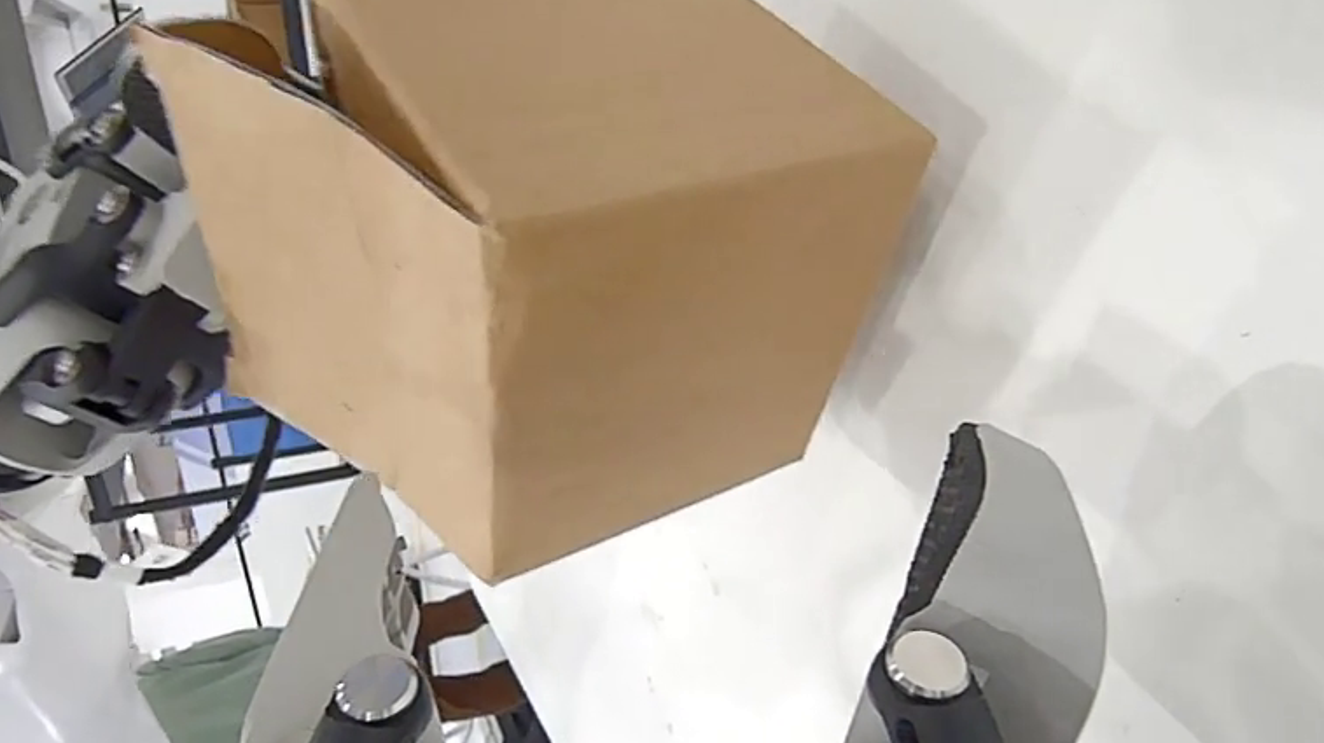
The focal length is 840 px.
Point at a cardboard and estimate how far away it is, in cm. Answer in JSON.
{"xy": [581, 254], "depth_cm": 11.5}
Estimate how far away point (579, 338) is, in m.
0.13
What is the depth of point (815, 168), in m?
0.13
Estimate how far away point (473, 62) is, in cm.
12.8
